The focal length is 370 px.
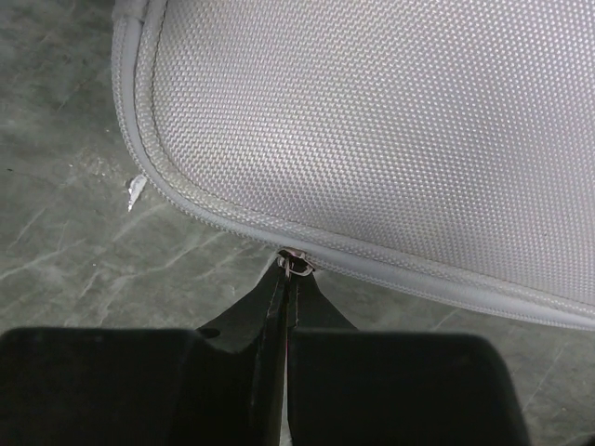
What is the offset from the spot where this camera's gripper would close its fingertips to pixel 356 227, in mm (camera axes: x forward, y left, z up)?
(-40, -21, 17)

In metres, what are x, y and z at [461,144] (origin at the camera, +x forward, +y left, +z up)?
(0.106, -0.046, 0.022)

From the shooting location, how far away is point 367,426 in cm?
2.9

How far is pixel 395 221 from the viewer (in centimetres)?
10.9

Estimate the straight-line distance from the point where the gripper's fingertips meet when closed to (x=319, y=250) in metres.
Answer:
0.042

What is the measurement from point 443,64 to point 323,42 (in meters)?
0.035

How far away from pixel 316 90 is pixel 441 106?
36 millimetres

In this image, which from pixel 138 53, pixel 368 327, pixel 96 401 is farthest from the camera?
pixel 368 327

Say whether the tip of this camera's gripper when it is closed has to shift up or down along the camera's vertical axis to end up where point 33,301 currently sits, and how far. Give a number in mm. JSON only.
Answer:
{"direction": "down", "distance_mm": 25}

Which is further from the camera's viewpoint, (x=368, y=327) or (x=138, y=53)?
(x=368, y=327)

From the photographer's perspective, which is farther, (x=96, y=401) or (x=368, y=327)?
(x=368, y=327)

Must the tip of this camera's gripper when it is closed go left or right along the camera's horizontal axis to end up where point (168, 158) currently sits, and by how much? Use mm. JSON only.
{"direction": "left", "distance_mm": 34}

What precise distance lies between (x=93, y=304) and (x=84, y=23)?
14.4cm

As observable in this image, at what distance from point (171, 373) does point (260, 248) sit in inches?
6.89

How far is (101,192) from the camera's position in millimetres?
190

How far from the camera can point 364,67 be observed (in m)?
0.102

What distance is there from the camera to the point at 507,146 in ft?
0.354

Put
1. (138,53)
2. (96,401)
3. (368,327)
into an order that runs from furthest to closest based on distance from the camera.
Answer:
(368,327), (138,53), (96,401)

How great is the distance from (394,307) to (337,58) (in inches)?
6.42

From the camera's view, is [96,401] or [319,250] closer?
[96,401]

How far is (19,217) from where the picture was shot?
18.7 cm

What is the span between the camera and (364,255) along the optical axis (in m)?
0.110

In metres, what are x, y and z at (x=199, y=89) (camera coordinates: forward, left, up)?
(0.103, 0.030, 0.037)

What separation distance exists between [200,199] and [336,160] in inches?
1.63

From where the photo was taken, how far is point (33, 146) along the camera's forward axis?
0.182 m

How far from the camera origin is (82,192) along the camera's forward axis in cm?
18.9

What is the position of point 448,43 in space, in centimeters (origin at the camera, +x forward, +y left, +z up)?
(10.2, -4.0, 5.0)
